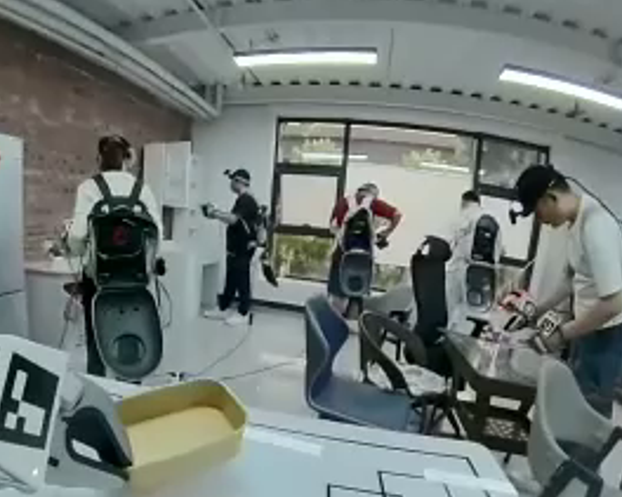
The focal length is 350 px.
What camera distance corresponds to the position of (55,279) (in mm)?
1850

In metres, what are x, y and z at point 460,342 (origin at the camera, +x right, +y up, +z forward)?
(0.757, -0.433, 1.760)

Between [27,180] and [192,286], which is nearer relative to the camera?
[27,180]

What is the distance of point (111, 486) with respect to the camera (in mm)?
230

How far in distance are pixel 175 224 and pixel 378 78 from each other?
297.0cm

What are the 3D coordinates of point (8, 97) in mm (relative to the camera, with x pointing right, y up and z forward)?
(-2013, 1228, 1950)

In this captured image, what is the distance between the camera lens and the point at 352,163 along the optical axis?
4938mm

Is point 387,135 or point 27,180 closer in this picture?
point 27,180

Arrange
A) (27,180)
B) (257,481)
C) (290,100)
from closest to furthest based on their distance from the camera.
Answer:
1. (257,481)
2. (27,180)
3. (290,100)

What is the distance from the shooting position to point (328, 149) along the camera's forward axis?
16.128 ft

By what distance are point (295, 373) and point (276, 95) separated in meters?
3.524

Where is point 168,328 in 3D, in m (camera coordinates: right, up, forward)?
(-1.432, -0.789, 3.361)

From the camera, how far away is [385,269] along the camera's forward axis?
16.516 ft

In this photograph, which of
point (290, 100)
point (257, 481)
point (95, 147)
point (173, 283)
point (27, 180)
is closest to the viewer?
point (257, 481)

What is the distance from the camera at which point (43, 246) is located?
7.601ft

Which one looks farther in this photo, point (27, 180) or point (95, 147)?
point (95, 147)

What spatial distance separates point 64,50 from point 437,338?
366.6 centimetres

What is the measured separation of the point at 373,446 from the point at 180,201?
3.688m

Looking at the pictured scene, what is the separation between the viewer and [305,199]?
497.7cm

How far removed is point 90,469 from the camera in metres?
0.212

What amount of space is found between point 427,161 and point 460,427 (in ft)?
11.697

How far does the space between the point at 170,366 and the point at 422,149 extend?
4.083 meters

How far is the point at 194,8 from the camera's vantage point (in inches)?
104.19
